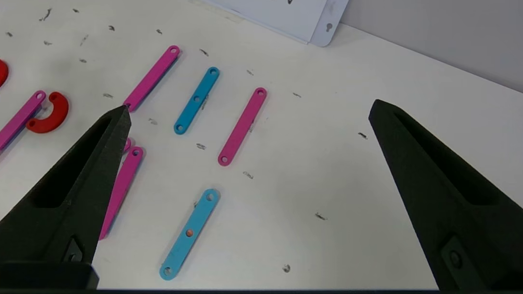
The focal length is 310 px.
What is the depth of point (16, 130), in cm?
46.0
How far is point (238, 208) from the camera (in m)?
0.402
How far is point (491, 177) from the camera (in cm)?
39.3
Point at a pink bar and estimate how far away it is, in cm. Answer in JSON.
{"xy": [248, 117], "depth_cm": 44.2}
